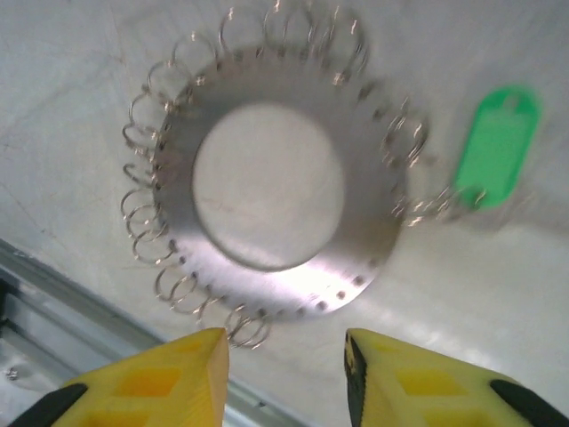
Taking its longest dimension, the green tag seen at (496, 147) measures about 5.1cm.
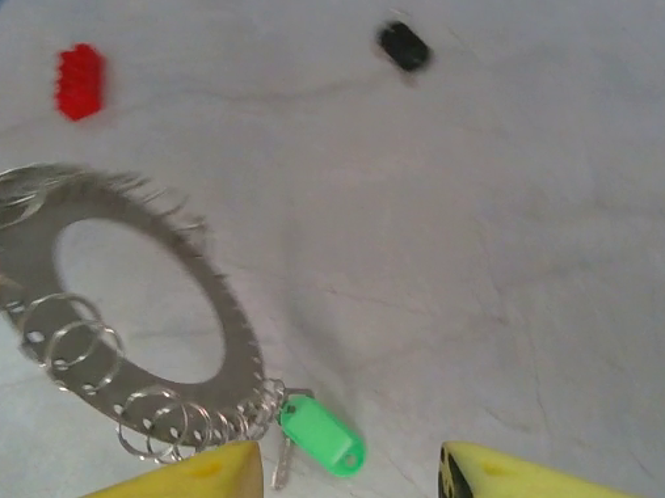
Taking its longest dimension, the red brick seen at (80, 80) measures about 6.7cm.
